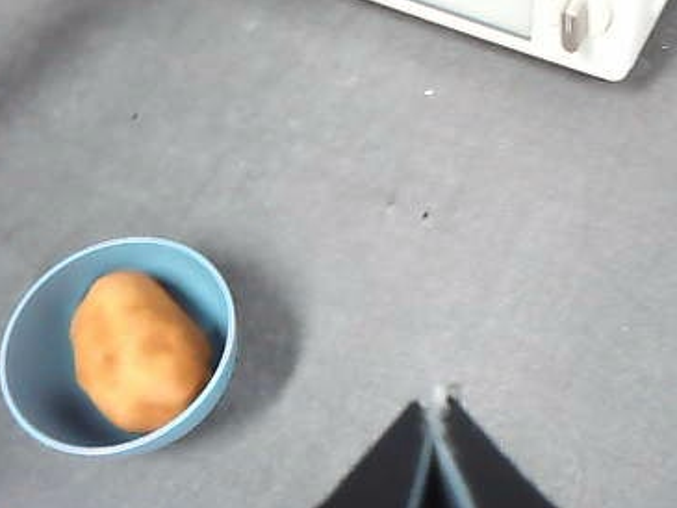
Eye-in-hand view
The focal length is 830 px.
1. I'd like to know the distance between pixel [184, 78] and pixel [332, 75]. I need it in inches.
4.1 inches
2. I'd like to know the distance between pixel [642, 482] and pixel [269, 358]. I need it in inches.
8.5 inches
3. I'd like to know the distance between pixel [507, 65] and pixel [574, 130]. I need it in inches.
2.8 inches
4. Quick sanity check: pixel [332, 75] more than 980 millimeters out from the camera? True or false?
false
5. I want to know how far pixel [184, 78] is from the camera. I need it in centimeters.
60.2 centimeters
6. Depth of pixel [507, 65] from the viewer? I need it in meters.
0.565 meters
